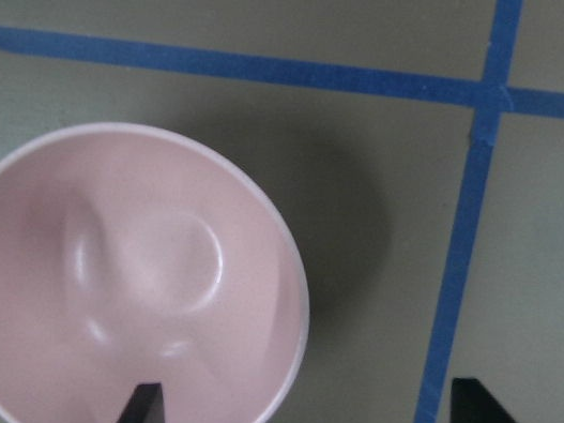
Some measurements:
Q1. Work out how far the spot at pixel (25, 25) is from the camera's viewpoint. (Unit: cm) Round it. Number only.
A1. 20

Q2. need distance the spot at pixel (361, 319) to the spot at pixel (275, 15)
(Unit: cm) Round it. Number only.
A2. 13

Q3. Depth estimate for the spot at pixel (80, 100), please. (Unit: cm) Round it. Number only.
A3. 20

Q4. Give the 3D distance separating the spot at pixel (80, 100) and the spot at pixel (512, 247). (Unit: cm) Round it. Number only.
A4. 19

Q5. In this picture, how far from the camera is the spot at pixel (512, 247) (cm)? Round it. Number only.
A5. 21

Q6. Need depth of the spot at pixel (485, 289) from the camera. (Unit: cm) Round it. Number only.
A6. 21

